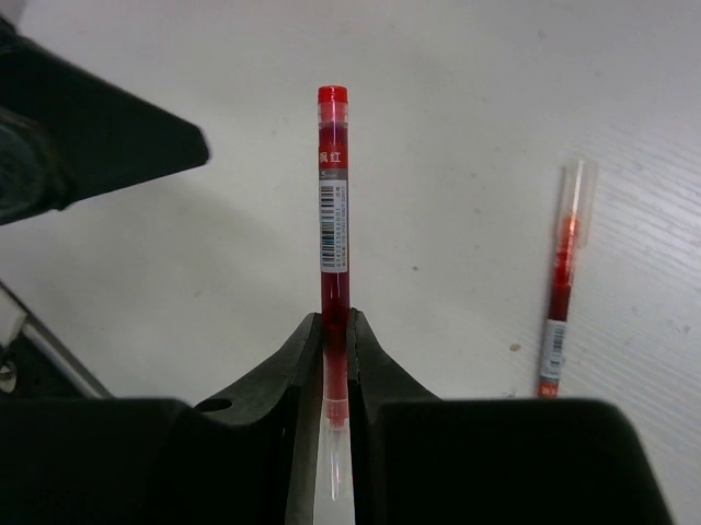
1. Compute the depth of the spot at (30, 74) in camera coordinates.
about 146 mm
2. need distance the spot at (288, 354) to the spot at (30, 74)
about 135 mm
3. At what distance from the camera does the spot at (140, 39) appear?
about 353 mm
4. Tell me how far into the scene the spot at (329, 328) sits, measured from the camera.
about 124 mm
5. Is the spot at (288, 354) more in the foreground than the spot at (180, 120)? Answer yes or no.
yes
